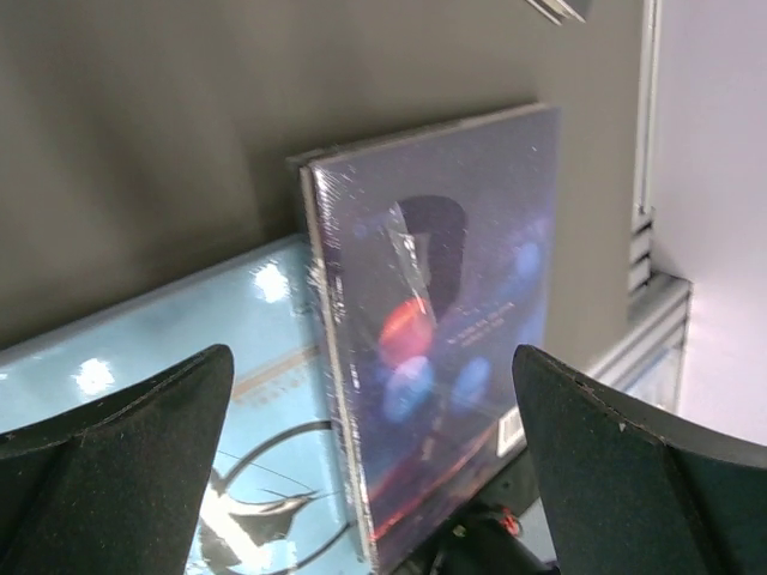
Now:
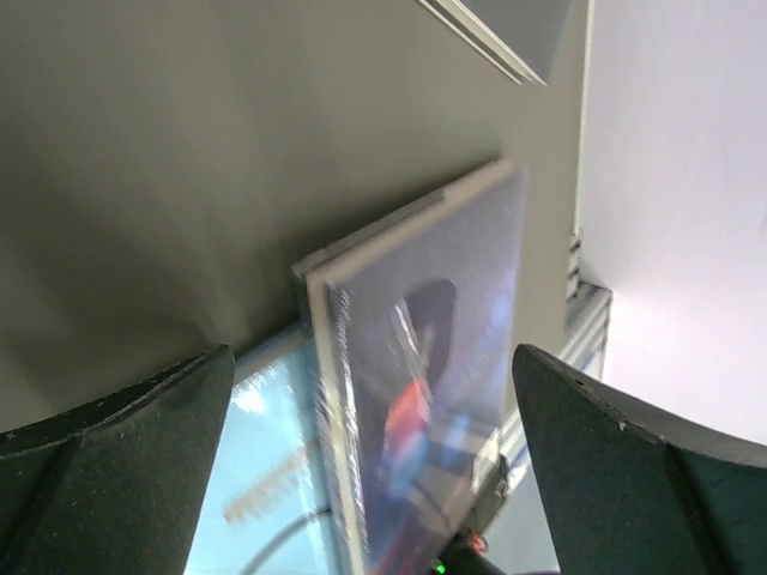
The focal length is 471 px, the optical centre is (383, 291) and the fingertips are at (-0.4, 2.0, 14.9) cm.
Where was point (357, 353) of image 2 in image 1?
[345, 247]
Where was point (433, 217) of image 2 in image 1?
[438, 133]
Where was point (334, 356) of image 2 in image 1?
[322, 244]
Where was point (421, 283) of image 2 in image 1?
[420, 194]
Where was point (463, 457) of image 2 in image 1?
[483, 409]
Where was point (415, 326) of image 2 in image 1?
[412, 236]
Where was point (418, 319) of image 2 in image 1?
[417, 230]
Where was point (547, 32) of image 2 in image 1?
out of view
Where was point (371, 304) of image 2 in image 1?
[359, 198]
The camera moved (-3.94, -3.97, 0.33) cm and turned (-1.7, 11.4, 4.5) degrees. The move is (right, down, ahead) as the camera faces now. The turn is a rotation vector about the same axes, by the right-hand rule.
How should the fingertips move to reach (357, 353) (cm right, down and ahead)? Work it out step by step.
Same point in image 1: (345, 247)
Lens distortion: small
Without the rotation = (345, 247) rotated by (1.7, -11.4, -4.5) degrees = (244, 238)
Parallax in y = 238 - 353 = -115 px
Pixels from centre = 238 - 291 = -53 px
Depth = (focal length * move down - pixels from centre * move ahead) / parallax = (471 * (-3.97) - (-53) * 0.33) / (-115) = (-1869.87 - (-17.49)) / (-115) = -1852.38 / (-115) = 16.1 cm
Right of the camera = (x - centre x) * depth / focal length = (357 - 383) * 16.1 / 471 = -0.9 cm
Down from the camera = (y - centre y) * depth / focal length = (353 - 291) * 16.1 / 471 = 2.1 cm
Offset = (right, down, depth) - fingertips = (-0.9, 2.1, 16.1) - (-0.4, 2.0, 14.9) = (-0.5, 0.1, 1.2) cm
If I closed now, would that point be between the fingertips? maybe
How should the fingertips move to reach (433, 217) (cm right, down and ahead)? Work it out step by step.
Same point in image 1: (438, 133)
Lens distortion: small
Without the rotation = (438, 133) rotated by (1.7, -11.4, -4.5) degrees = (331, 117)
Parallax in x = 331 - 433 = -102 px
Pixels from centre = 331 - 383 = -52 px
Depth = (focal length * move right - pixels from centre * move ahead) / parallax = (471 * (-3.94) - (-52) * 0.33) / (-102) = (-1855.74 - (-17.16)) / (-102) = -1838.58 / (-102) = 18.0 cm
Right of the camera = (x - centre x) * depth / focal length = (433 - 383) * 18.0 / 471 = 1.9 cm
Down from the camera = (y - centre y) * depth / focal length = (217 - 291) * 18.0 / 471 = -2.8 cm
Offset = (right, down, depth) - fingertips = (1.9, -2.8, 18.0) - (-0.4, 2.0, 14.9) = (2.3, -4.8, 3.1) cm
If I closed now, would that point be between the fingertips? no
